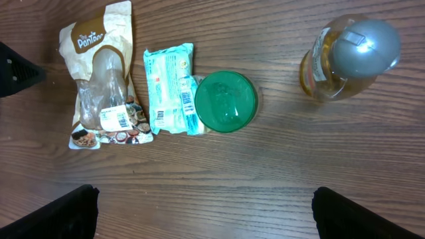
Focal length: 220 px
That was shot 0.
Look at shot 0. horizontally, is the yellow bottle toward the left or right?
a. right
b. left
a.
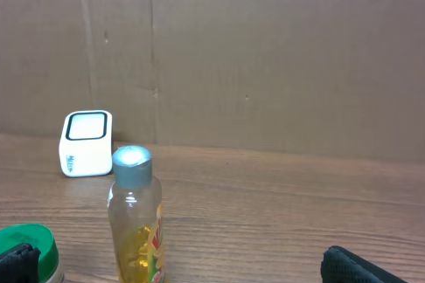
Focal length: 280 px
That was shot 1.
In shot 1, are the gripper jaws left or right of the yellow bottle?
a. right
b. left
a.
